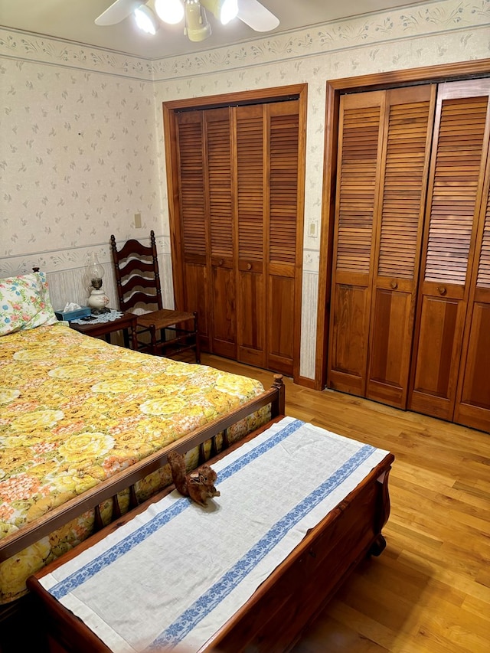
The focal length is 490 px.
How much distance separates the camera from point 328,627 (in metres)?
1.79

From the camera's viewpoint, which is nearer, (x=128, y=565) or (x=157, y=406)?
(x=128, y=565)

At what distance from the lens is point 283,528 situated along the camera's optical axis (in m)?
1.55

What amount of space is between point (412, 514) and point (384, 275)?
1533 millimetres

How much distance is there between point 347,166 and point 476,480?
2.08 metres

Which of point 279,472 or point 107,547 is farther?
point 279,472

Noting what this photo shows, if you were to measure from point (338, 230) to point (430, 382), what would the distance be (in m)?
1.20

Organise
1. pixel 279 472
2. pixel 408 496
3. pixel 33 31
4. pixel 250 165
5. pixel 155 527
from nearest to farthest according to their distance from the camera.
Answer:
pixel 155 527, pixel 279 472, pixel 408 496, pixel 33 31, pixel 250 165

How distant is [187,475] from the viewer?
67.0 inches

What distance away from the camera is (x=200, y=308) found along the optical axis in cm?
441

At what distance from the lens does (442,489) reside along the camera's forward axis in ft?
8.35

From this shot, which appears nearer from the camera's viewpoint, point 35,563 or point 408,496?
point 35,563

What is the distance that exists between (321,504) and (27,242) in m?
2.75

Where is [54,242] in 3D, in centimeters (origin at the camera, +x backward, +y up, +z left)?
(-356, 61, 139)

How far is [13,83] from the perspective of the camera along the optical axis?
3143 mm

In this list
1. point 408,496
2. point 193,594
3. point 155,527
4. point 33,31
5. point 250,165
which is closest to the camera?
point 193,594

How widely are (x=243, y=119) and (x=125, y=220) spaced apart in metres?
1.25

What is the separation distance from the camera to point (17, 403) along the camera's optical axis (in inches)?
84.3

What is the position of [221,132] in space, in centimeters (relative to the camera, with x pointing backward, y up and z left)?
(-384, 152, 18)

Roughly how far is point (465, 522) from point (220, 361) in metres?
2.41

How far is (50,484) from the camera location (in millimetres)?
1574

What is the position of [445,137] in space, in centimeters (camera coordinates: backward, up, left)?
(-284, 110, -117)

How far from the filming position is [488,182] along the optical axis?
275 cm
